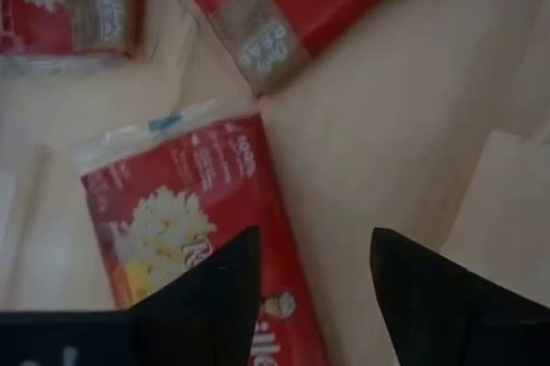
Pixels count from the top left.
Operator: Vertically, in the gripper's view, how far is the falling popcorn bag at (66, 16) from the jaws' center line?
Robot: 2.8 inches up.
Operator: which way to nudge the arm for the falling popcorn bag at (66, 16), left or right
Robot: Left.
Operator: What does the arm have to do, in the gripper's frame, to bring its fingertips to the red popcorn bag at (179, 181)?
Robot: 2.3 inches to the left, 0.0 inches up, 2.1 inches forward.
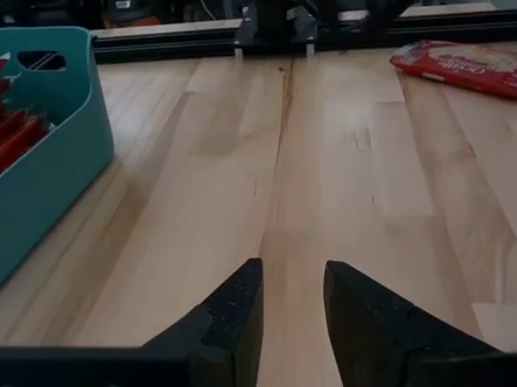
Operator: Vertically, in the gripper's view, how far is the red popcorn bag at (510, 75) from the jaws' center line?
Robot: 2.3 inches up.
Operator: which way to nudge the arm for the red popcorn bag at (510, 75), left or right
Robot: Right.
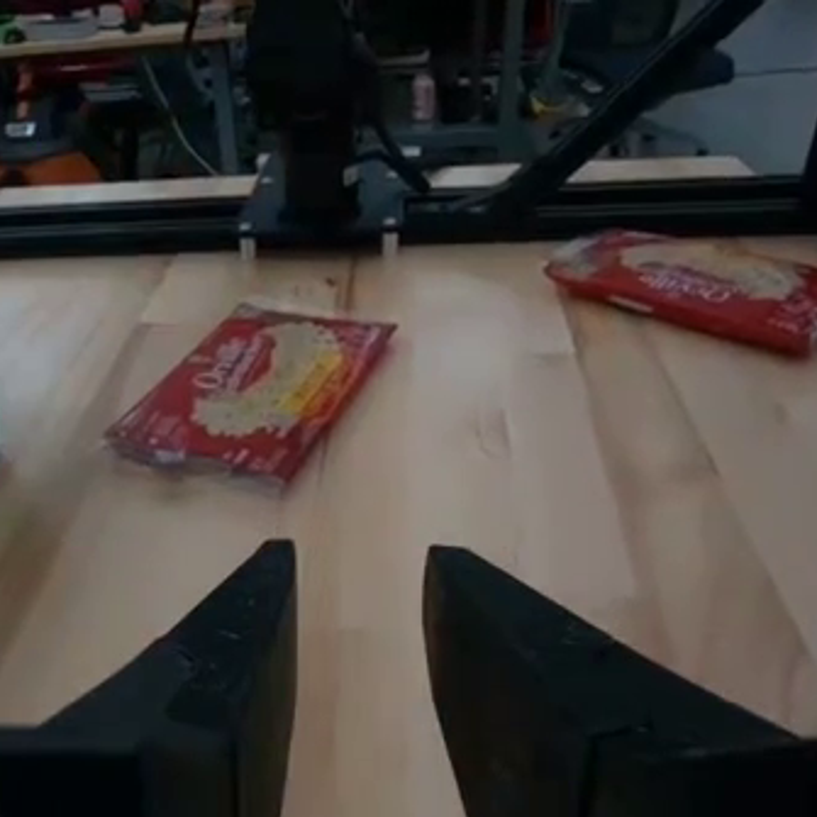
Operator: which way to nudge the arm for the red popcorn bag at (747, 296), left or right
Robot: Right.
